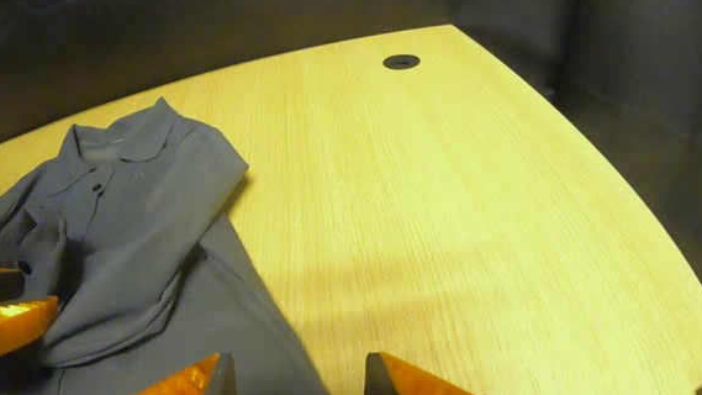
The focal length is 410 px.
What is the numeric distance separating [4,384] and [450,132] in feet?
1.773

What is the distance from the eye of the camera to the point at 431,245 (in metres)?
0.313

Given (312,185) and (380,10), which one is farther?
(380,10)

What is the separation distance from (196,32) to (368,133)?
377 millimetres

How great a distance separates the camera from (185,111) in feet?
1.858

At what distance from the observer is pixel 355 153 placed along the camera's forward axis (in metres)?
0.421

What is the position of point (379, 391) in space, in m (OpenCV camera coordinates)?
(0.012, 0.075, 0.121)

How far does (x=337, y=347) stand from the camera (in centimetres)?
25.5

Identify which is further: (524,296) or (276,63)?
(276,63)

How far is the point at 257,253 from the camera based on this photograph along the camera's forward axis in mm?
332

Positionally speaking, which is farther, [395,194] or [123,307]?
[395,194]

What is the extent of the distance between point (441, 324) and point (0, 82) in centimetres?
83.8

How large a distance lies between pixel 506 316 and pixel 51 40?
0.763 meters

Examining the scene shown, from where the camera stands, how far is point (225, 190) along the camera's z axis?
1.136 feet

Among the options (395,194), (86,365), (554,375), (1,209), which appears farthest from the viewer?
(1,209)

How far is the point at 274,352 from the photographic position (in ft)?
0.808

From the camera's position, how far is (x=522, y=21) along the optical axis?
2.040ft

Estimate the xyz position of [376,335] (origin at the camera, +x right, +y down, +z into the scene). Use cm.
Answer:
(2.0, 10.7, 25.8)

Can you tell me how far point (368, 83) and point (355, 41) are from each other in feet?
0.602

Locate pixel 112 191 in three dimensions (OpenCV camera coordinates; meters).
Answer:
(-0.297, -0.007, 0.434)

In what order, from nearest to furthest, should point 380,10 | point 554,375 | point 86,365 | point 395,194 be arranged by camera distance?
point 554,375, point 86,365, point 395,194, point 380,10

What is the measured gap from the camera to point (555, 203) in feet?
1.049

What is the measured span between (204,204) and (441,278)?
20.3cm
